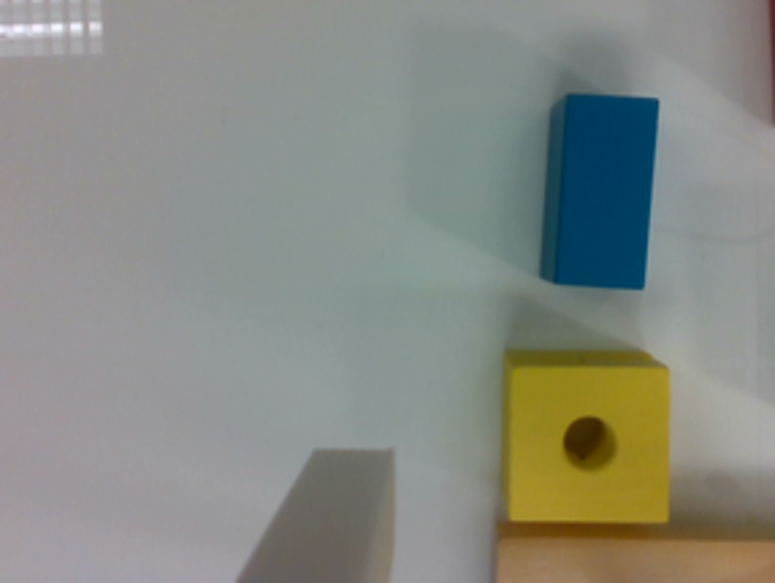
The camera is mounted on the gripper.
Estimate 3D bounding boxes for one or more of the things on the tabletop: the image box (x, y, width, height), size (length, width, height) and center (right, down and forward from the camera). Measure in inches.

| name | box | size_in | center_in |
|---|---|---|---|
| yellow block with hole | [504, 350, 165, 173] | [2.0, 2.0, 1.2] | [2.5, 1.8, 10.9] |

